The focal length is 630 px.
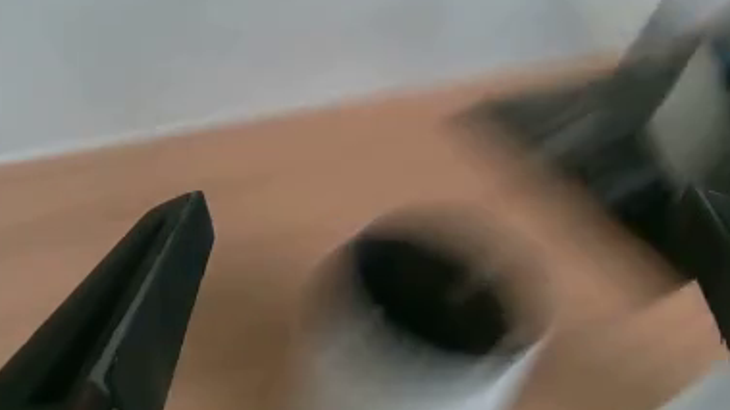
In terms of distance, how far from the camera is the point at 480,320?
0.427 meters

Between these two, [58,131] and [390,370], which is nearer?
[390,370]

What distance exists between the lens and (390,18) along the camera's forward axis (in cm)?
95.0

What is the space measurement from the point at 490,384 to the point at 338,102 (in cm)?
68.9

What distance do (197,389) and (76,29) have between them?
0.392 metres

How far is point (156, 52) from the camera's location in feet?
2.446

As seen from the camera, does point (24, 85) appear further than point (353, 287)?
Yes

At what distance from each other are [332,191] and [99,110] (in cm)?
29.2

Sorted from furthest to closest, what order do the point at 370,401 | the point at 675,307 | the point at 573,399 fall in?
1. the point at 675,307
2. the point at 573,399
3. the point at 370,401

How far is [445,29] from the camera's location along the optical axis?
105.0 cm

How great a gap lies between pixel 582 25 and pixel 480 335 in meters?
1.092

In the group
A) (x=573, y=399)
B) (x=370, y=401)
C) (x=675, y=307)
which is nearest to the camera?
(x=370, y=401)

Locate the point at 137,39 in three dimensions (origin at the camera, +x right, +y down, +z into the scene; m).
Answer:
(-0.250, -0.183, 0.722)

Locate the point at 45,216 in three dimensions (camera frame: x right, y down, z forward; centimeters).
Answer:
(-33.2, 1.3, 67.4)

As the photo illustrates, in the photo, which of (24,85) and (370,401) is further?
(24,85)

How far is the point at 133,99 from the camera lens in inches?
30.19

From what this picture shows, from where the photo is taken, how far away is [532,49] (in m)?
1.263

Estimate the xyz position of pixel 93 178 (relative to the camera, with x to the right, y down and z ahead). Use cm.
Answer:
(-30.8, -3.0, 73.9)

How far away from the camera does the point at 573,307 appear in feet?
2.452

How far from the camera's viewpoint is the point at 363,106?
3.401ft

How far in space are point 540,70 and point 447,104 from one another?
12.87 inches

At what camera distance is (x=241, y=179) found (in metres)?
0.807

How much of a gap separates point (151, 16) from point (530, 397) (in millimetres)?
578
